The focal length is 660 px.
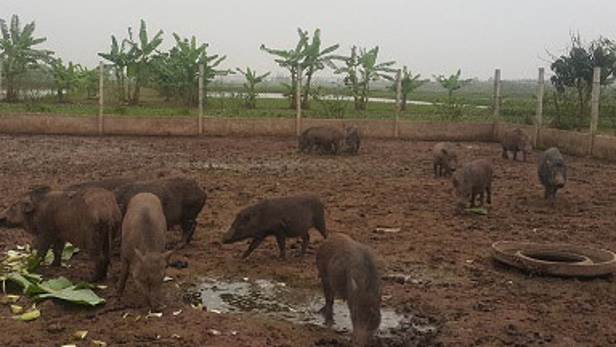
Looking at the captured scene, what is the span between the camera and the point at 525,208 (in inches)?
469

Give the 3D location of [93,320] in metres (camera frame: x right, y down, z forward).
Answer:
(-1.85, 1.27, 5.59)

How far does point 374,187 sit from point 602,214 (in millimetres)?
3944

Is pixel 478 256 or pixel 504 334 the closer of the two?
pixel 504 334

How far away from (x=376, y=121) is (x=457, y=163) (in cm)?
765

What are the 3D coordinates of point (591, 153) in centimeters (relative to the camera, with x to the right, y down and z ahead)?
(786, -59, 1945)

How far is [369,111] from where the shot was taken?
3016 cm

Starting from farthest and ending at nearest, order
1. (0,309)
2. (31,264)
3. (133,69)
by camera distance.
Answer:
1. (133,69)
2. (31,264)
3. (0,309)

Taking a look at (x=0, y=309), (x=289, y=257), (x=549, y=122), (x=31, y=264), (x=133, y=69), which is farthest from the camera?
(x=133, y=69)

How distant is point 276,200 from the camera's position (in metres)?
8.27

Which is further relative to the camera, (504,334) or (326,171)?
(326,171)

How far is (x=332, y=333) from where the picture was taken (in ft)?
19.2

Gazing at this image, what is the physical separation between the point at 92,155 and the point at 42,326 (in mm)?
11586

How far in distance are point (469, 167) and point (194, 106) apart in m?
18.4

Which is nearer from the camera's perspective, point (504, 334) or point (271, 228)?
point (504, 334)

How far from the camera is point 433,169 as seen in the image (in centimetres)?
1566

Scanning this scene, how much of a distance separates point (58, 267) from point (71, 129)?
14.9m

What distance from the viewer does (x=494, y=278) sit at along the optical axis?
763cm

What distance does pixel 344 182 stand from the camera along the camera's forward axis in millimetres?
13729

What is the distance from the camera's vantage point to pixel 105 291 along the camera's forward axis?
6434 mm

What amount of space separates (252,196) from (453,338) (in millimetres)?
6261

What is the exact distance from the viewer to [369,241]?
896 centimetres

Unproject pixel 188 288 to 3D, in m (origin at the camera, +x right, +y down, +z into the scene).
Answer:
(-1.24, 1.19, 6.80)
